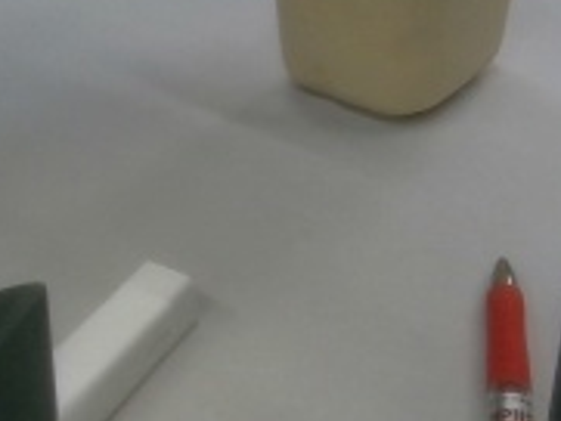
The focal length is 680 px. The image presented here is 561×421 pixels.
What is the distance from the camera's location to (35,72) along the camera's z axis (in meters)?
0.367

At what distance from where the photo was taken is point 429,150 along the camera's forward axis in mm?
288

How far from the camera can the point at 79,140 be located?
1.021ft

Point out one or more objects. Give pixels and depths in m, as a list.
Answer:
- white stick (113, 345): 0.187 m

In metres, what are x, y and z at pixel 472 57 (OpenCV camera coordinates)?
(0.082, -0.065, 0.303)

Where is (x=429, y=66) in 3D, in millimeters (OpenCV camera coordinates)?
(60, -58, 285)

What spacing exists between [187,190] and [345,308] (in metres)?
0.090

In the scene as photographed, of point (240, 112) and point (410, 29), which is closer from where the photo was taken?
point (410, 29)

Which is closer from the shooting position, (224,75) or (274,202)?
(274,202)

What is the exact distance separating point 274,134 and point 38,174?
105 mm

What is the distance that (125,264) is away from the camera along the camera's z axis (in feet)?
0.797

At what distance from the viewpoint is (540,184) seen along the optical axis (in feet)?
0.871

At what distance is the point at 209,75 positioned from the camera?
0.351m

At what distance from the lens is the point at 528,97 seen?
0.315 metres

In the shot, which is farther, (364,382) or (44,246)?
(44,246)

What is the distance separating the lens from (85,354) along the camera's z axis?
0.184 meters

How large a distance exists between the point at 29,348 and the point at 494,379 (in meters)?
0.139

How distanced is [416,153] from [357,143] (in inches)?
0.99
